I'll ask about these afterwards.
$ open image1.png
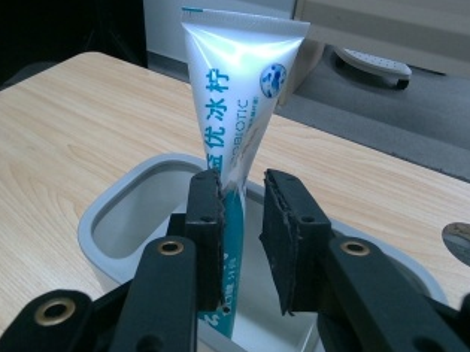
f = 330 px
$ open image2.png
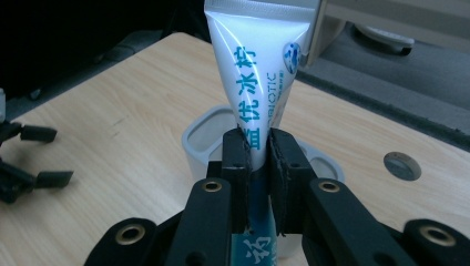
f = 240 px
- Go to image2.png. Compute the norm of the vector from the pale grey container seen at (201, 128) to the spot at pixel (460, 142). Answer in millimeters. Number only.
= 1432
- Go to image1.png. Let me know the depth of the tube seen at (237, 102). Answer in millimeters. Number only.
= 93
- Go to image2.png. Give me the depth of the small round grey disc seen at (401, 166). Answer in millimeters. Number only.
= 361
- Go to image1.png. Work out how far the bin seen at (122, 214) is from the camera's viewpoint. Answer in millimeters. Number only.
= 167
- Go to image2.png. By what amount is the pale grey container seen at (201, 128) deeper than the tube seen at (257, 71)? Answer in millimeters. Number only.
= 173
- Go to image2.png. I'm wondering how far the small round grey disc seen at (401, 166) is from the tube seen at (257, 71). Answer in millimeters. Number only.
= 372
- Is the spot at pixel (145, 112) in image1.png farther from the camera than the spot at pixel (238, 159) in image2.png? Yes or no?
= yes
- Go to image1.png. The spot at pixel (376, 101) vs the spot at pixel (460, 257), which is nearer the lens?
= spot at pixel (460, 257)
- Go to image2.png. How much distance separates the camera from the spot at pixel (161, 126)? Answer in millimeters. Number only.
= 400
